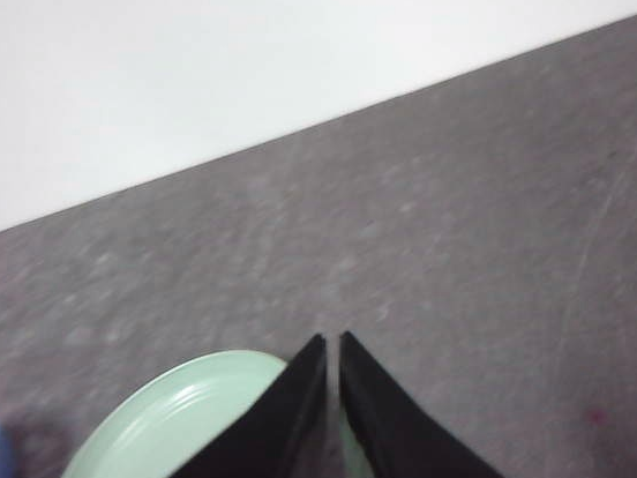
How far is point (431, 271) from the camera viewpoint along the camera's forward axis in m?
0.43

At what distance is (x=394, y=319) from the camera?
406 mm

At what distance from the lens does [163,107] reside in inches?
29.84

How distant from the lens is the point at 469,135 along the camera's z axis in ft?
1.88

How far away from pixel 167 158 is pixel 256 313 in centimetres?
42.6

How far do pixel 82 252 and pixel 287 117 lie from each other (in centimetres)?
34.3

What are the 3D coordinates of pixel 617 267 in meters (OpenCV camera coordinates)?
(0.208, 0.020, 0.360)

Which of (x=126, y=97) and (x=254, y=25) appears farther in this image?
(x=126, y=97)

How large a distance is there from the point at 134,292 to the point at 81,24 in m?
0.37

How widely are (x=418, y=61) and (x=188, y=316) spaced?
447 millimetres

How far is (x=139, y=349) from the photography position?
50.4 centimetres

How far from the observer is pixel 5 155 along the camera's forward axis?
0.82m

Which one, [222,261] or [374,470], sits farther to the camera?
[222,261]

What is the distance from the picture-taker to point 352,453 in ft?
0.35

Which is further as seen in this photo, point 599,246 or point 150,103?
point 150,103

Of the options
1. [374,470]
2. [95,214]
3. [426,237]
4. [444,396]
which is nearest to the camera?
[374,470]

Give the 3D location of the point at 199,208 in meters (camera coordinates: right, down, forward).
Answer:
(-0.159, -0.041, 0.696)

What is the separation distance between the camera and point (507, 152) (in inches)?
20.44

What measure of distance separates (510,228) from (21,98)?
2.306 feet

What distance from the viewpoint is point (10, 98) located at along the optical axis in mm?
762

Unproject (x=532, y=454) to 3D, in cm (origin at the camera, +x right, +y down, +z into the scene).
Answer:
(11.8, 11.9, 28.9)

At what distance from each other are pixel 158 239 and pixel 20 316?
18.7cm

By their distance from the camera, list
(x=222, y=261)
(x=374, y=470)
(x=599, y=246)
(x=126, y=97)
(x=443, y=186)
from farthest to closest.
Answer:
(x=126, y=97) → (x=222, y=261) → (x=443, y=186) → (x=599, y=246) → (x=374, y=470)
